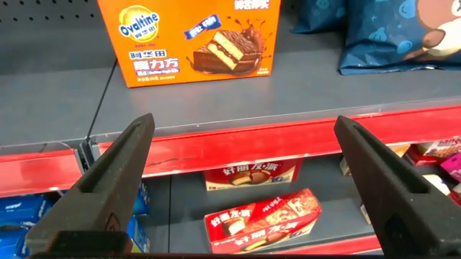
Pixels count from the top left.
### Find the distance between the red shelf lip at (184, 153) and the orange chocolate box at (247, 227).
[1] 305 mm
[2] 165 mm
[1]

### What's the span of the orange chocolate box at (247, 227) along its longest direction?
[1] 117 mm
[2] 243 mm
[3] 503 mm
[2]

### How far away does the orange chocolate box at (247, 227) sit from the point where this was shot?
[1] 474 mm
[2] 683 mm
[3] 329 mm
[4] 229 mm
[1]

